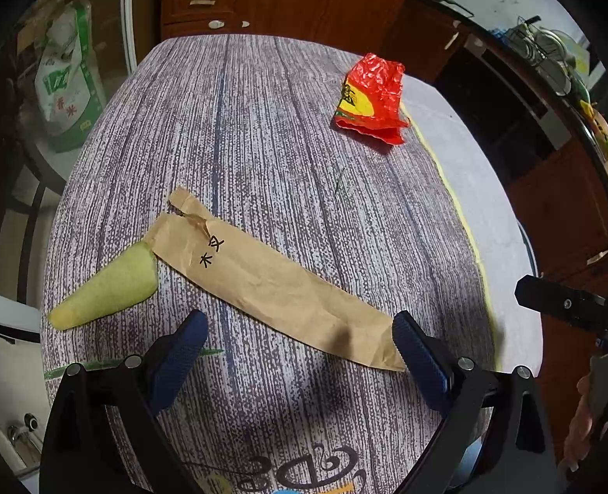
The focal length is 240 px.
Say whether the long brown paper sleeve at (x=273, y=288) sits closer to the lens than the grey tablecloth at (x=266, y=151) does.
Yes

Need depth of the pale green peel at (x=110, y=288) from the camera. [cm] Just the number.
10.5

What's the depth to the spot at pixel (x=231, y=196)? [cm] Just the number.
15.6

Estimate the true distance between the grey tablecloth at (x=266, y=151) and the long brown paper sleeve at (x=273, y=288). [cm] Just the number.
11.2

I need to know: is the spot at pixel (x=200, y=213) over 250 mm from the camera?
No

